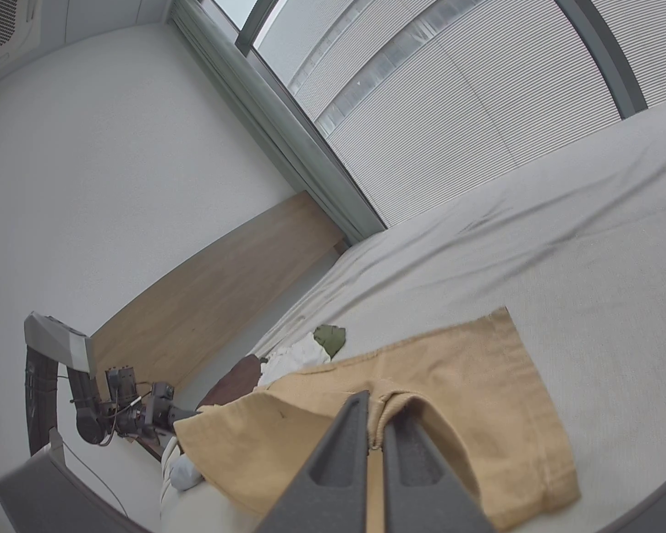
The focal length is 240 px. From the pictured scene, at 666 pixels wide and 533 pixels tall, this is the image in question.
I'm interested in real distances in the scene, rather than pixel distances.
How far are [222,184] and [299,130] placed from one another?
51.2 cm

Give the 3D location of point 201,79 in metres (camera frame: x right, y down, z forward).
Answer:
(-0.941, -1.251, 1.290)

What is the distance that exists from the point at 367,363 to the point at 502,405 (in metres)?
0.21

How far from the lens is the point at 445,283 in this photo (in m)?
0.42

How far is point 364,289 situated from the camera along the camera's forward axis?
2.249 feet

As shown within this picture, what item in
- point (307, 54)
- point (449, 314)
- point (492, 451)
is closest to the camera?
point (492, 451)

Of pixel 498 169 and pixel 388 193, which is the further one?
pixel 388 193

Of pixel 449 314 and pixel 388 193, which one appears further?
pixel 388 193

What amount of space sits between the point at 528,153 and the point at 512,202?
50.8 cm

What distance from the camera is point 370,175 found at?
127.0 centimetres

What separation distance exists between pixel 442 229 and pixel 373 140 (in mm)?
722

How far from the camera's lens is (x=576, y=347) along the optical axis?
14.5 cm

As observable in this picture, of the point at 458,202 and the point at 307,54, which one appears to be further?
the point at 307,54

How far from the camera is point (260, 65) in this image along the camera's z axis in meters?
1.24

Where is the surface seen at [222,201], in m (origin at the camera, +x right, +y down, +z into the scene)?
(-0.593, -0.339, 1.213)

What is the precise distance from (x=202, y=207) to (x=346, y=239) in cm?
85.4

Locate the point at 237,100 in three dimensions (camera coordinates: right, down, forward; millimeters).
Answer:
(-640, -1039, 1302)

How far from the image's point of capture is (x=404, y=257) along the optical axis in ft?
2.31

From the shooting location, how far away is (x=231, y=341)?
98.9 centimetres

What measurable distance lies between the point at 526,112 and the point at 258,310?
4.707ft

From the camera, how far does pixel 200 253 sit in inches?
40.87

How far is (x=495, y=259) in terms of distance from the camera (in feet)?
1.17

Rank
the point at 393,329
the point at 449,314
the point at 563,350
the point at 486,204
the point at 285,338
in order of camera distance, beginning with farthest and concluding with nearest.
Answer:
1. the point at 285,338
2. the point at 486,204
3. the point at 393,329
4. the point at 449,314
5. the point at 563,350
